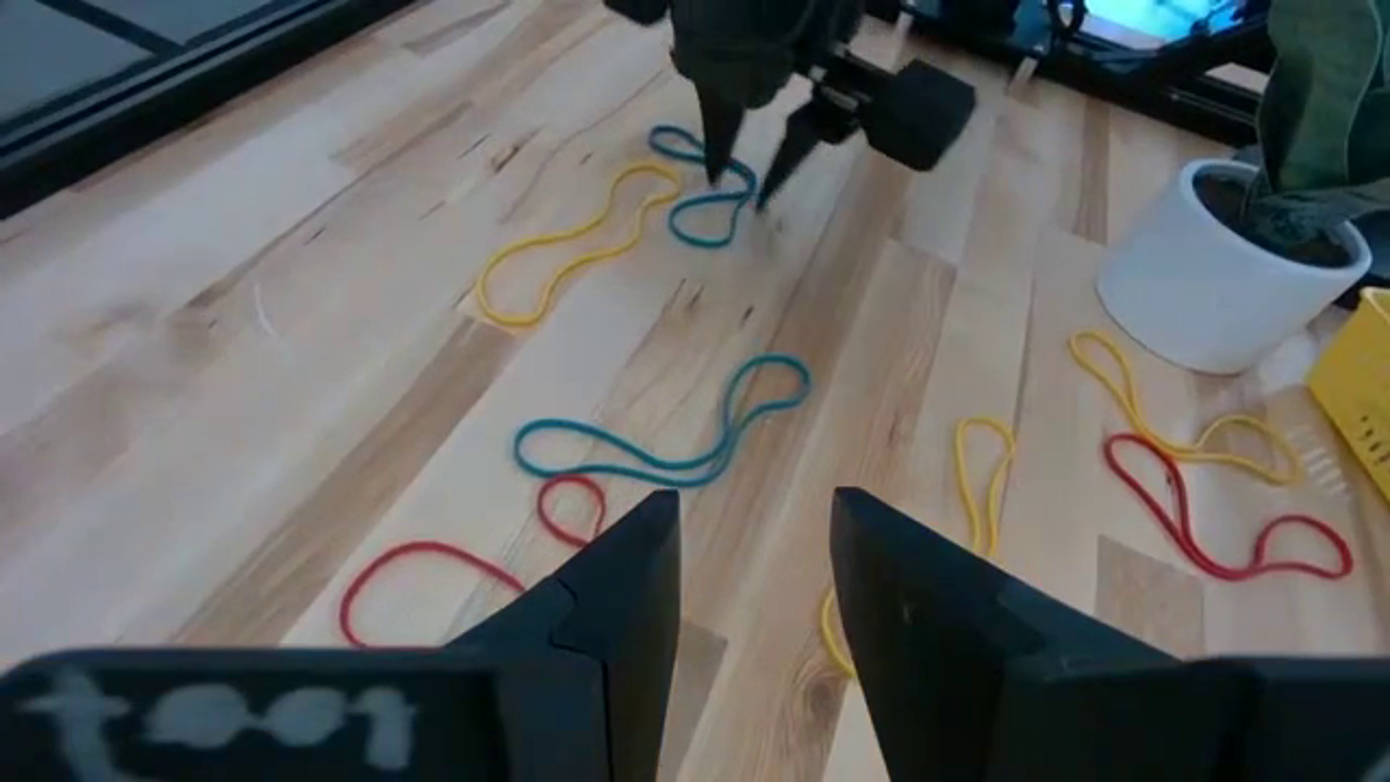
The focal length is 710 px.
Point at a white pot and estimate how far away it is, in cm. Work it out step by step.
Location: (1204, 294)
Endpoints: (1151, 205), (1297, 328)
Span in pixels = sqrt((1297 - 1151)^2 + (328 - 205)^2) = 191 px
Physical span ≈ 9.6 cm
Distance = focal length * physical span / span in pixels = 710 * 9.6 / 191 = 35.7 cm
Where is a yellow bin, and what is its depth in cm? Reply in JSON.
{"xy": [1349, 379], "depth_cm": 36.3}
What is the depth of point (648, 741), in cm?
7.4
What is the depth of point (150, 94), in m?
0.344
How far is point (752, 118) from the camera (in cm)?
46.5
